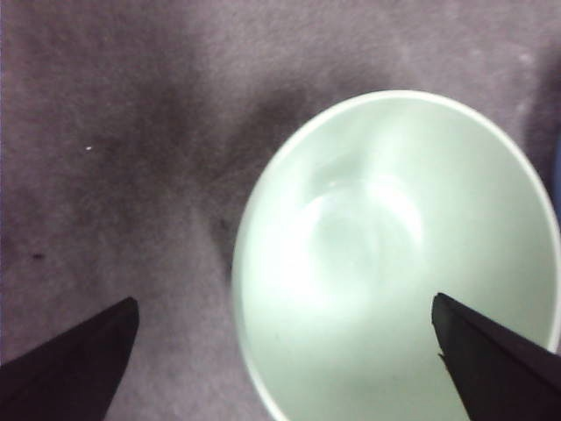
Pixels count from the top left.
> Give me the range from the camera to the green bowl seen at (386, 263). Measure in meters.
Its depth is about 0.198 m.
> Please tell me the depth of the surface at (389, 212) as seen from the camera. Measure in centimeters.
Its depth is about 19.8 cm.
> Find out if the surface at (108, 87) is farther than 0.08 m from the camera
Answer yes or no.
Yes
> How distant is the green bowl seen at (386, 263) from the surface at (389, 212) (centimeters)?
Close to 2.5 cm.
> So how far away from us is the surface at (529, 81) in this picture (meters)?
The depth is 0.244 m.
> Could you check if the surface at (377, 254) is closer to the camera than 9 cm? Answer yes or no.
No
